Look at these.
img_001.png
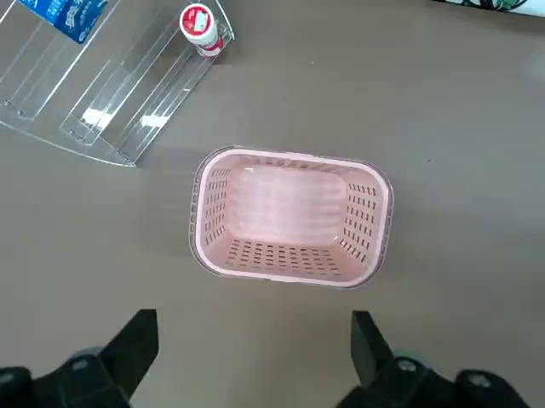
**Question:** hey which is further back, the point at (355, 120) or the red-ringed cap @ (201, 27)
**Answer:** the point at (355, 120)

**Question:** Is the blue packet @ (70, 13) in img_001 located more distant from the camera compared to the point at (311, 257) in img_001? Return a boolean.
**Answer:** false

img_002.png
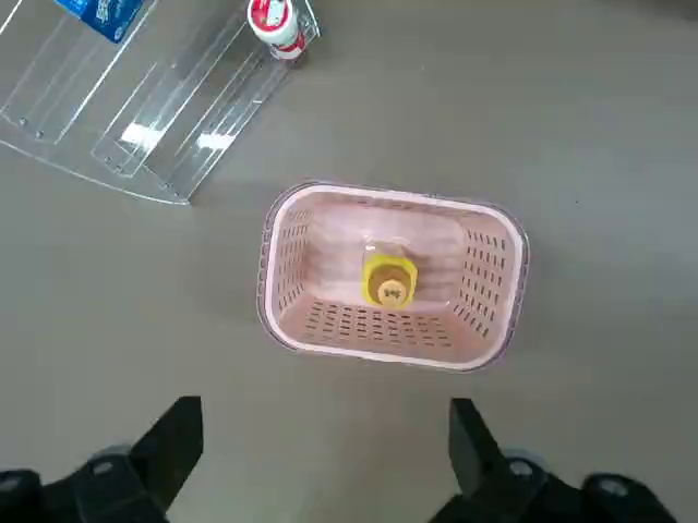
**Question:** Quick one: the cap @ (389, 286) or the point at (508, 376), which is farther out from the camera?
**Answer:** the point at (508, 376)

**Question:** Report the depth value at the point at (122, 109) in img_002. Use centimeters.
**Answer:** 61.4cm

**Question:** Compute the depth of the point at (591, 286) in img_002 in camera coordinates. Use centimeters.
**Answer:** 65.3cm

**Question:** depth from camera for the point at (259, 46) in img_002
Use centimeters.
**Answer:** 59.7cm

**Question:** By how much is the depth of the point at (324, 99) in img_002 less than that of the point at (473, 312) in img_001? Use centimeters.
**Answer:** 9.4cm

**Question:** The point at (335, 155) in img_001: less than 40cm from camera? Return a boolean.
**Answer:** false

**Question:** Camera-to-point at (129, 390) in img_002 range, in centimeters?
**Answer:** 69.2cm

